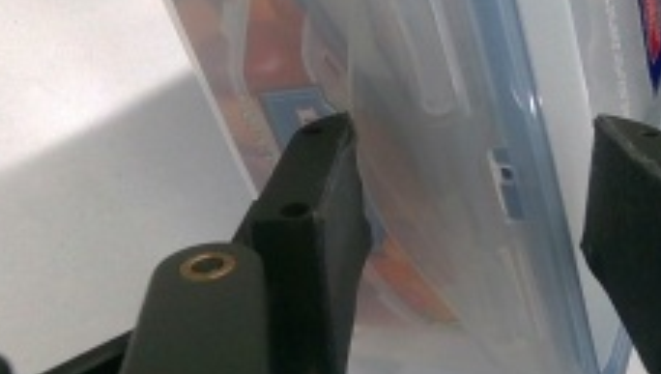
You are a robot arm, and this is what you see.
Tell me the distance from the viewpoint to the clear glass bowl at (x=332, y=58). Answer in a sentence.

I'd need a view that shows the clear glass bowl, and this one doesn't.

